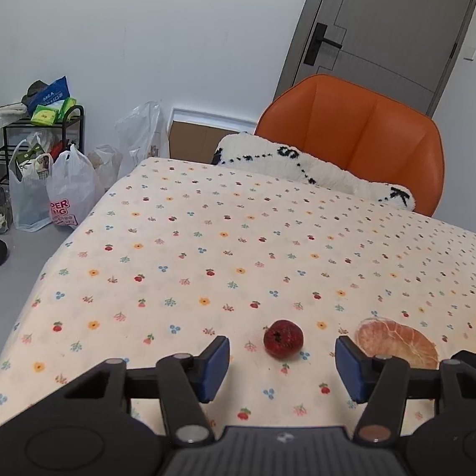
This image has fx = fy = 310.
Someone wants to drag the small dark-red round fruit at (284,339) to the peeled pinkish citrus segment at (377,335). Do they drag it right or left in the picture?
Right
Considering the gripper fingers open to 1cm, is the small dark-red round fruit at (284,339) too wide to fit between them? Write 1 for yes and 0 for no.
1
